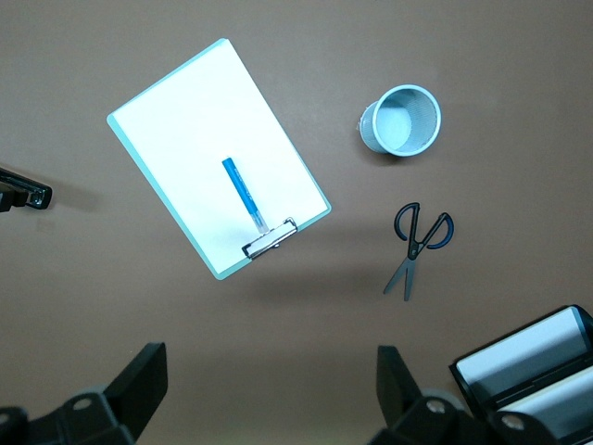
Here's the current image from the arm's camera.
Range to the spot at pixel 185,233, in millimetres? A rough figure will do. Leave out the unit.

577

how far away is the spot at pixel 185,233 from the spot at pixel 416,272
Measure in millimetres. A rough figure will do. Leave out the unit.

383

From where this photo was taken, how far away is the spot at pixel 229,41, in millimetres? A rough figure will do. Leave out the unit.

533

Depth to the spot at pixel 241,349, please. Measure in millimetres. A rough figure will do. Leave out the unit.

610

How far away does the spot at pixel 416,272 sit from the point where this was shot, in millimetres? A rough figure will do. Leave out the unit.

594

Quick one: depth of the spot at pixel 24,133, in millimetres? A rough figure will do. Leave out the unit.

548

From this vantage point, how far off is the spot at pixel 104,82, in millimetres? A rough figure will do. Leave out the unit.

539

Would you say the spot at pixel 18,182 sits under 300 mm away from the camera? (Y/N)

N

